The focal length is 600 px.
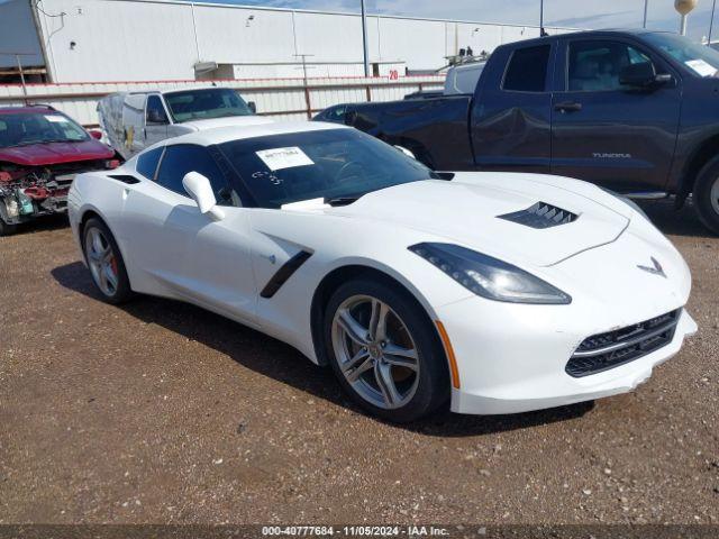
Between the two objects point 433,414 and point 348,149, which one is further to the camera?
point 348,149

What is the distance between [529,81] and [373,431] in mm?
4743

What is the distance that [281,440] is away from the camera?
108 inches

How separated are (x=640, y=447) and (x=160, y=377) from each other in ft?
8.25

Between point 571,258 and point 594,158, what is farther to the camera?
point 594,158

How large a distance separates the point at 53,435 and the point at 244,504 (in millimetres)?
1240

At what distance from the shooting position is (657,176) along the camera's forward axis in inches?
216

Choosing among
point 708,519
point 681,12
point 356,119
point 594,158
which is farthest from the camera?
point 681,12

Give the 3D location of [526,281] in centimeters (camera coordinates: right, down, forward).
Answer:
(68, 5, 246)

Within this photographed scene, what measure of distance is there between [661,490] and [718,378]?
40.2 inches

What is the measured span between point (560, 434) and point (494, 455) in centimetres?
32

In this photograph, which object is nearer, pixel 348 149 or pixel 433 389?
pixel 433 389

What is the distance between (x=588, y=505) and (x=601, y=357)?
1.95ft

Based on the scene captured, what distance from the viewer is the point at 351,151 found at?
3926mm

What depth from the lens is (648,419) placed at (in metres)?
2.67

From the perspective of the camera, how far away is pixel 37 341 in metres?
4.19

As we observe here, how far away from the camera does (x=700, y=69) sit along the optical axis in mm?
5367

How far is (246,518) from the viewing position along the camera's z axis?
2.28 metres

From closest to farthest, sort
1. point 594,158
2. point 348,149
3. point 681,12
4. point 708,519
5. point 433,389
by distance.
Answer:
point 708,519, point 433,389, point 348,149, point 594,158, point 681,12

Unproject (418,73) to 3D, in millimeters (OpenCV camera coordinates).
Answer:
(4509, -14988, 46188)

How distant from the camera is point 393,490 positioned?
7.75ft

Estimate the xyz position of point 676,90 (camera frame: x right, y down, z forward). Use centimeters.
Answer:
(279, -158, 532)

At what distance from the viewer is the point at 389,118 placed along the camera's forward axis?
719 centimetres
